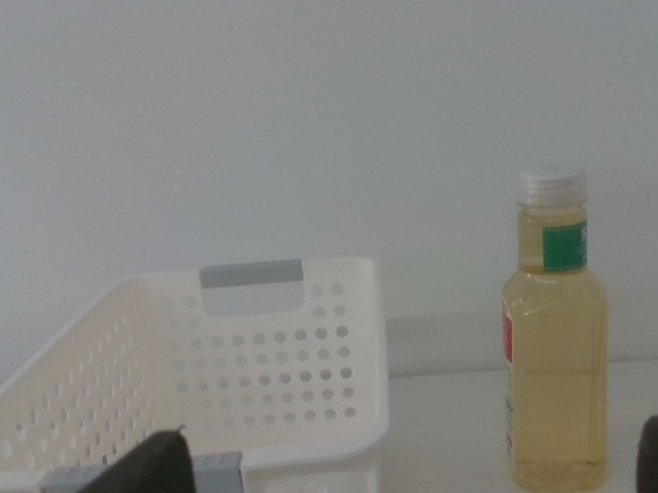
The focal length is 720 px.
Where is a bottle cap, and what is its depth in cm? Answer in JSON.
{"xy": [556, 185], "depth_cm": 40.1}
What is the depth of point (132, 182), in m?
0.588
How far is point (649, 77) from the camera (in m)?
0.565
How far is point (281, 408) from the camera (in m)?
0.537
